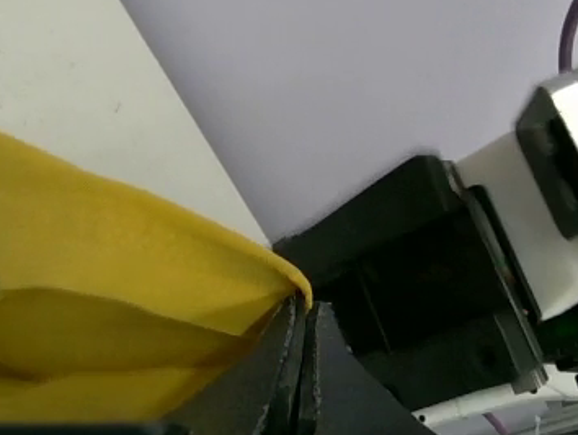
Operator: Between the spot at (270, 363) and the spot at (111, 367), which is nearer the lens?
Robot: the spot at (270, 363)
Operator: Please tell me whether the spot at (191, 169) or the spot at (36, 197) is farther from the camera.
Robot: the spot at (191, 169)
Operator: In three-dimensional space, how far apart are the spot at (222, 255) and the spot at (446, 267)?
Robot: 8.5 cm
